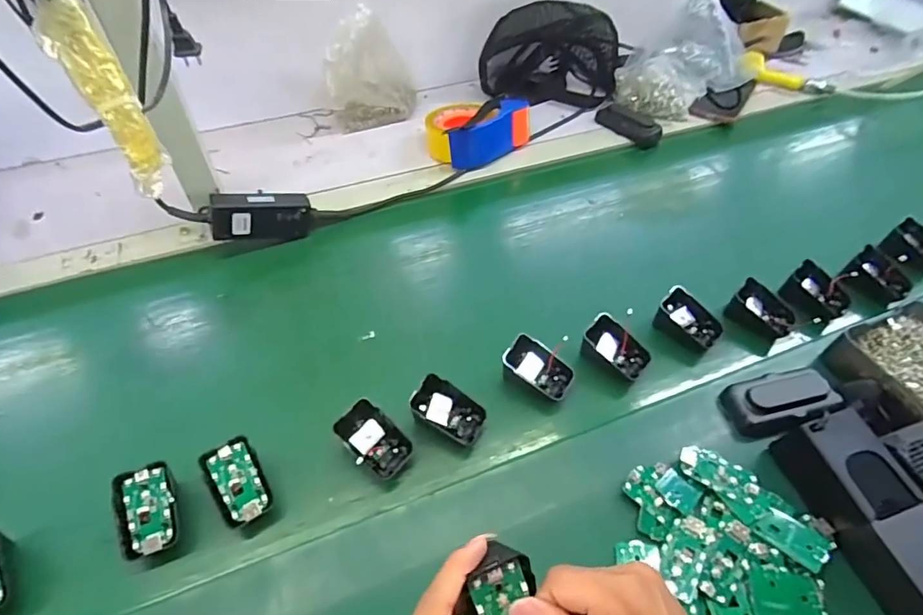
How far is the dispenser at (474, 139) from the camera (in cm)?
78.8
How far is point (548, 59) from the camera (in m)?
0.821
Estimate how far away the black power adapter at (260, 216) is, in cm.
63.9
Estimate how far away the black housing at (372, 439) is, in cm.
46.4
